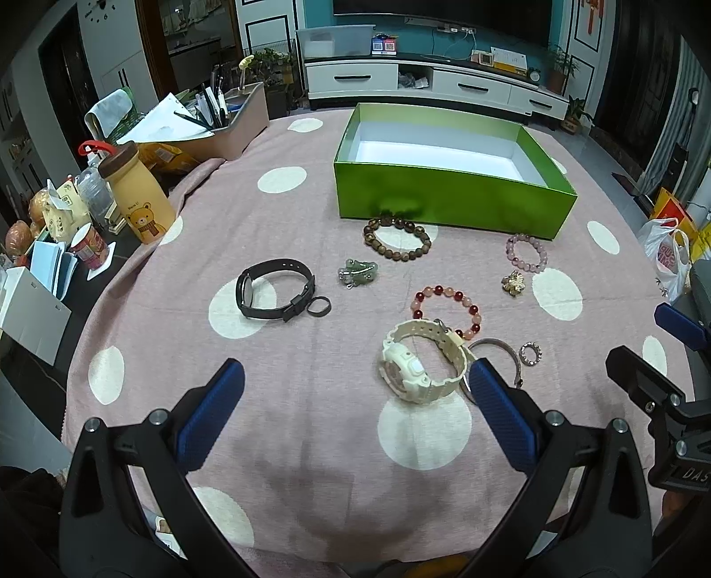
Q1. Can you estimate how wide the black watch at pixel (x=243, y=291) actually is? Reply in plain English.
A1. The black watch at pixel (x=243, y=291) is roughly 0.070 m across.

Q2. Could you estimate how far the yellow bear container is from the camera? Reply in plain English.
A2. Relative to the camera, the yellow bear container sits at a depth of 0.263 m.

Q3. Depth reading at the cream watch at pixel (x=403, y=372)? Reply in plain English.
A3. In this image, the depth of the cream watch at pixel (x=403, y=372) is roughly 0.166 m.

